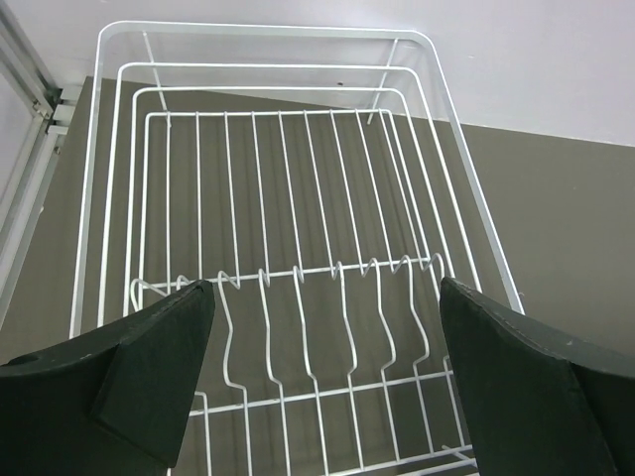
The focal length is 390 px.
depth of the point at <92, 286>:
34.8 cm
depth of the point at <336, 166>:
44.0 cm
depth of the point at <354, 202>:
42.6 cm
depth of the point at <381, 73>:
43.1 cm
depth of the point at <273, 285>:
37.5 cm
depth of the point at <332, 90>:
45.0 cm
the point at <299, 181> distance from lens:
42.4 cm
